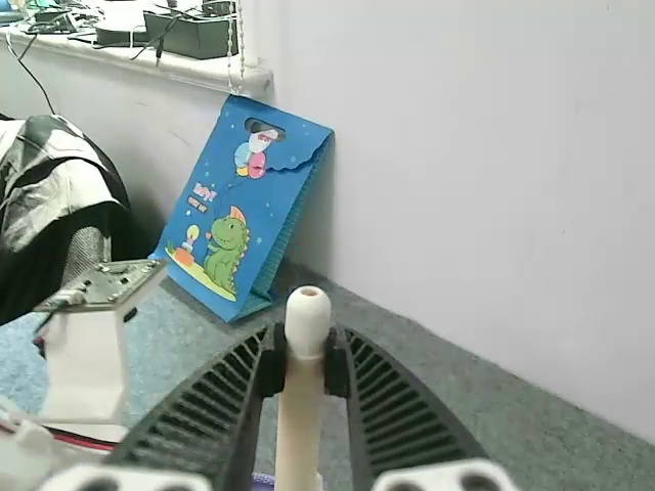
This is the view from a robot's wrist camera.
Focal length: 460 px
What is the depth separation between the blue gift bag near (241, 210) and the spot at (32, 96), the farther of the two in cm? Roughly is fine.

69 cm

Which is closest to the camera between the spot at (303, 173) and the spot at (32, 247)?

the spot at (303, 173)

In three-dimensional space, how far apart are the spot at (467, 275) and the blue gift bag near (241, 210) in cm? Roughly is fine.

31 cm

